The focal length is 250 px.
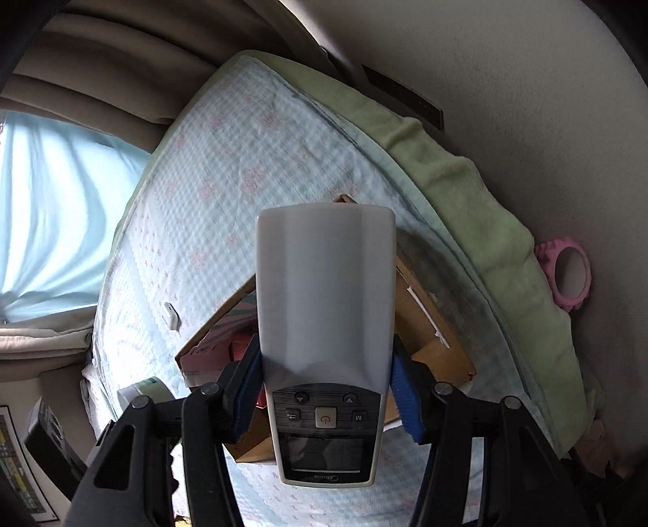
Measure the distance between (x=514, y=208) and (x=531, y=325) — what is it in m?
0.332

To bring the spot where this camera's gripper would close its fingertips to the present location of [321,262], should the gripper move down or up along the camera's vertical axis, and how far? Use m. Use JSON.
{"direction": "up", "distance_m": 0.042}

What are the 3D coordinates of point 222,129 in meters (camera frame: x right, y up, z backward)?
(-0.187, 0.271, -0.371)

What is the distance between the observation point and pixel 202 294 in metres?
0.393

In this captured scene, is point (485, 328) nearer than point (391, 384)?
No

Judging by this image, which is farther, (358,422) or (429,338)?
(429,338)

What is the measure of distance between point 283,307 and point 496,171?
0.498 metres

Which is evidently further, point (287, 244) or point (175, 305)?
point (175, 305)

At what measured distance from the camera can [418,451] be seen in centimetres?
23.5

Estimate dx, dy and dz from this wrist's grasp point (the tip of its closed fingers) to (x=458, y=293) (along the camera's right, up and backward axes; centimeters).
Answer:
(13.2, 2.0, -9.3)

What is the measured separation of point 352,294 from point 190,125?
560mm

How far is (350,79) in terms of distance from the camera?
0.545m

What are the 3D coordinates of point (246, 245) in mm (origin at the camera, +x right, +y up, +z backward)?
(-112, 47, -345)

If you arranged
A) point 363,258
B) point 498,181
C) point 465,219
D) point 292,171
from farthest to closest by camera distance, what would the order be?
point 498,181
point 292,171
point 465,219
point 363,258

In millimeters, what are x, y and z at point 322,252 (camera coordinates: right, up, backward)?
(-1, 9, -92)

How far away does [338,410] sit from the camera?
97 mm

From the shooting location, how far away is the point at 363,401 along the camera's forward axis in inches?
3.77

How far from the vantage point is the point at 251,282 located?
0.214 meters

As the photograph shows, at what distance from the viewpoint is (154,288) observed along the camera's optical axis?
47.8cm

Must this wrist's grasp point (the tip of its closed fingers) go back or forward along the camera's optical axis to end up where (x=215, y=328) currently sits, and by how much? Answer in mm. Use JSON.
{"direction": "forward", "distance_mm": 122}

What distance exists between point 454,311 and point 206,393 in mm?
231

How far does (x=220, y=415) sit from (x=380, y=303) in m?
0.070

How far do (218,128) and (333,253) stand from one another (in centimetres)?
44.3

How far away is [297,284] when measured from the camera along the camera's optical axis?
94mm

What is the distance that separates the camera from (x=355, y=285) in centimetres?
9.2

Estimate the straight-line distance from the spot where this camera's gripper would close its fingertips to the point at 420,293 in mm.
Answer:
71

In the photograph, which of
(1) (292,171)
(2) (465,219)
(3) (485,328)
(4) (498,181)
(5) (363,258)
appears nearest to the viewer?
(5) (363,258)
